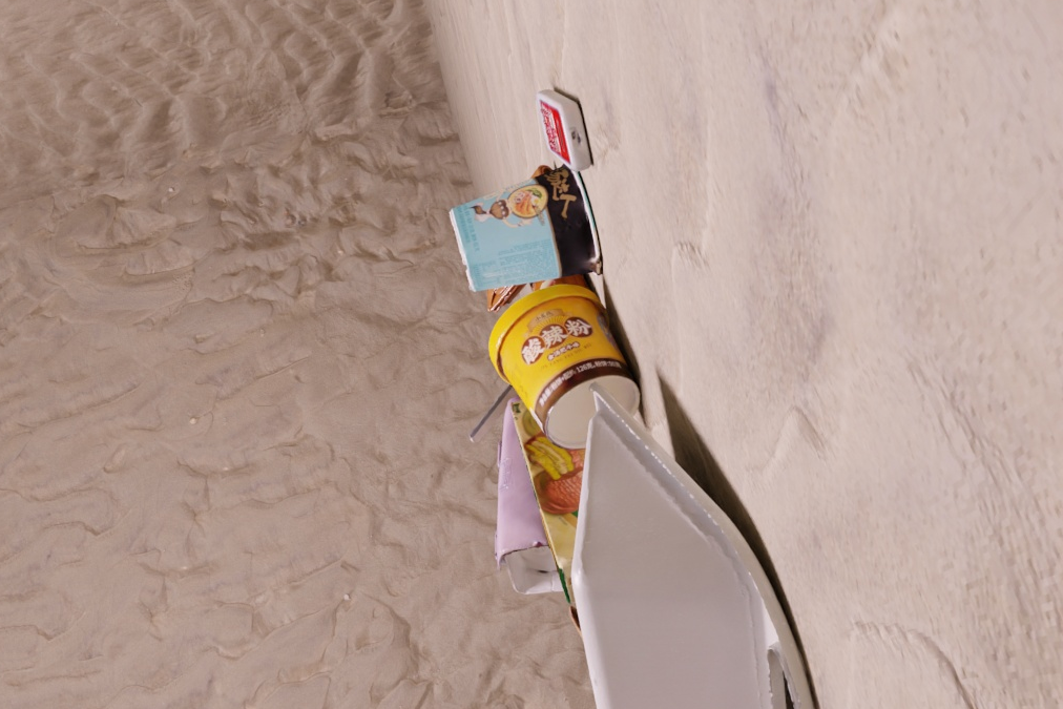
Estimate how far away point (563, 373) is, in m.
0.827
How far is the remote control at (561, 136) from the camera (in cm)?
81.4
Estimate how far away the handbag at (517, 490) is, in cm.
112.0
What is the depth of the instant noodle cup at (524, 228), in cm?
88.3
